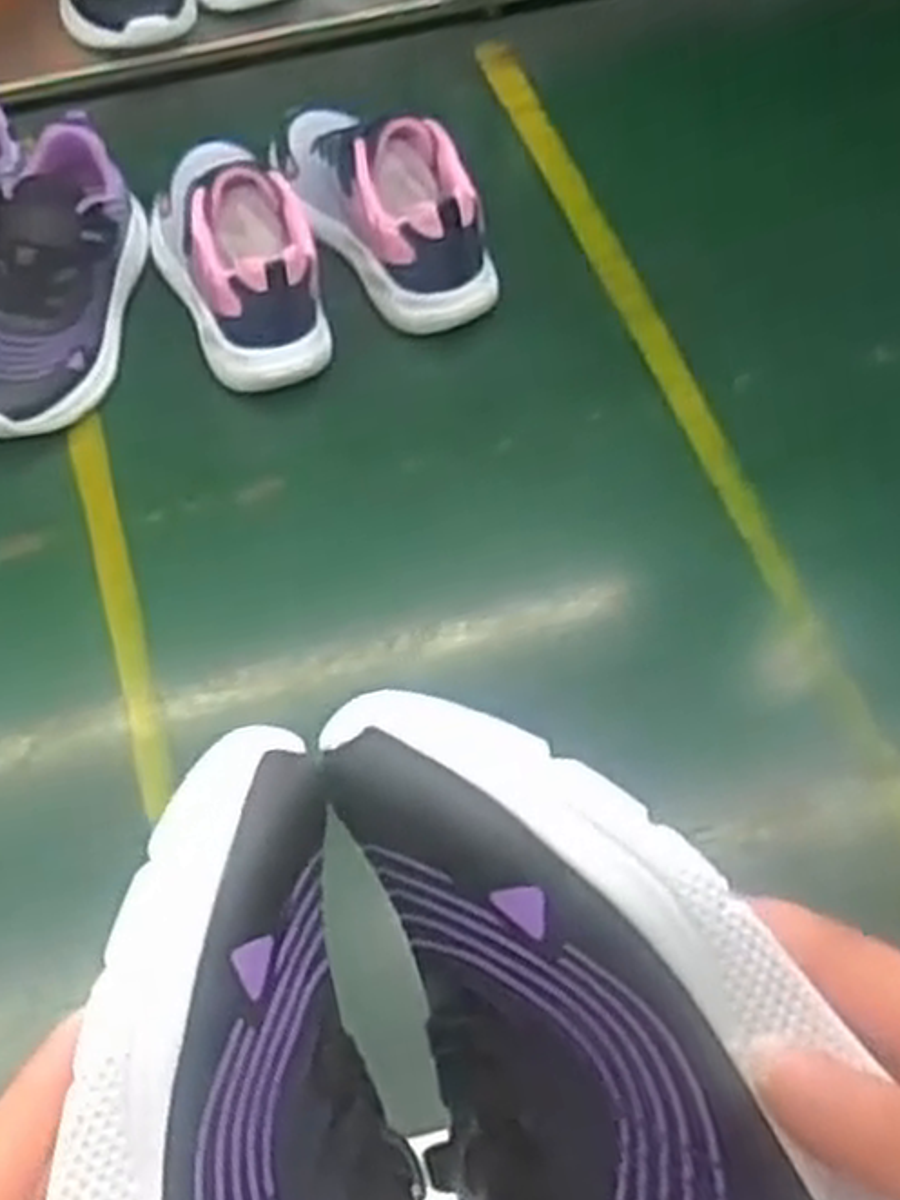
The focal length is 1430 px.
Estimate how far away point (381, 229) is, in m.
0.839
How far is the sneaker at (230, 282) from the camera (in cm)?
86.3
